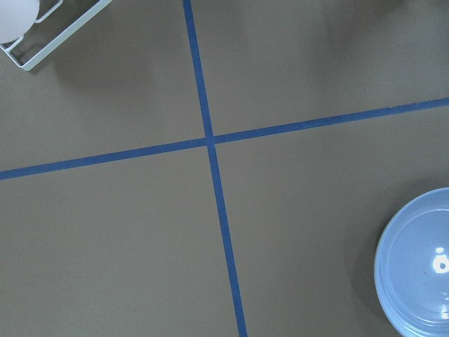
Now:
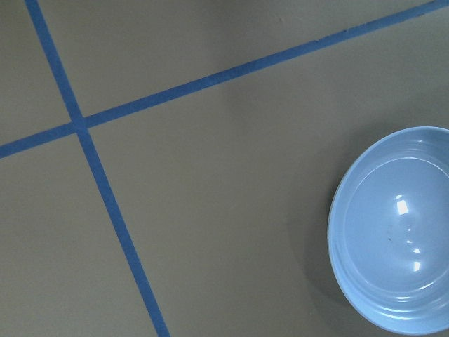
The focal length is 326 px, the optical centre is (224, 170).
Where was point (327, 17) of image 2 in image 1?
[402, 92]
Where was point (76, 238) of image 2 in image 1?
[191, 218]
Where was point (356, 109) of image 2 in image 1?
[414, 164]
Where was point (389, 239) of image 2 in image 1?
[424, 271]
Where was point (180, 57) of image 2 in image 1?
[287, 105]
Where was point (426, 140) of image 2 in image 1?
out of view
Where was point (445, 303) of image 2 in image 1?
out of view
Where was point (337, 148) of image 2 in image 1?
[393, 192]
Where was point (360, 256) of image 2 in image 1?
[398, 280]
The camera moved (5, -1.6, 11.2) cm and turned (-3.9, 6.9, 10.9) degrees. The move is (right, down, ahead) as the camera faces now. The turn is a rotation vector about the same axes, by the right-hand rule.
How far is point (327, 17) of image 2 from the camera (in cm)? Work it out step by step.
Match in image 1: (402, 92)
Lens distortion: small
Corrected for the turn = (402, 92) rotated by (3.9, -6.9, -10.9) degrees = (338, 45)
Parallax in y = 45 - 17 = 28 px
Pixels from centre = 45 - 170 = -125 px
Depth = (focal length * move down - pixels from centre * move ahead) / parallax = (326 * (-1.6) - (-125) * 11.2) / 28 = (-521.6 - (-1400)) / 28 = 878.4 / 28 = 31.4 cm
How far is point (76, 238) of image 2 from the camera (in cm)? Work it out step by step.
Match in image 1: (191, 218)
Lens distortion: small
Corrected for the turn = (191, 218) rotated by (3.9, -6.9, -10.9) degrees = (159, 205)
Parallax in x = 159 - 76 = 83 px
Pixels from centre = 159 - 224 = -65 px
Depth = (focal length * move right - pixels from centre * move ahead) / parallax = (326 * 5 - (-65) * 11.2) / 83 = (1630 - (-728)) / 83 = 2358 / 83 = 28.4 cm
